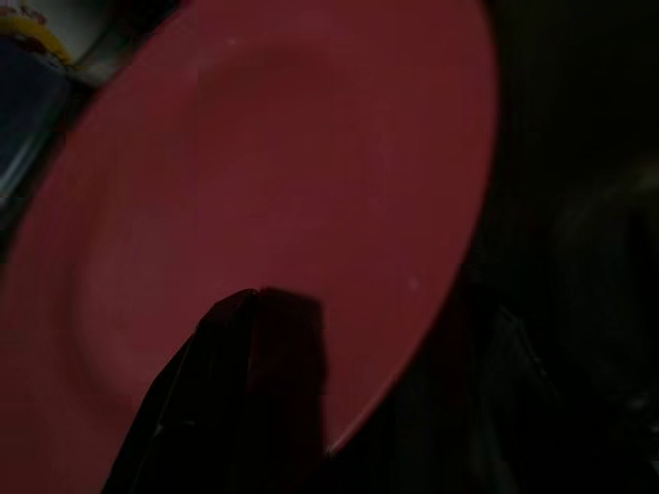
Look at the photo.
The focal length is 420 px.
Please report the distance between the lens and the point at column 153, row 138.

0.20 m

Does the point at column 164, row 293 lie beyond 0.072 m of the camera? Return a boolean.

true

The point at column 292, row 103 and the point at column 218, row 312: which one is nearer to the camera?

the point at column 218, row 312

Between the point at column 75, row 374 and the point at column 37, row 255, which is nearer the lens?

the point at column 75, row 374

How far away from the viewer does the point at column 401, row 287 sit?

0.11 m

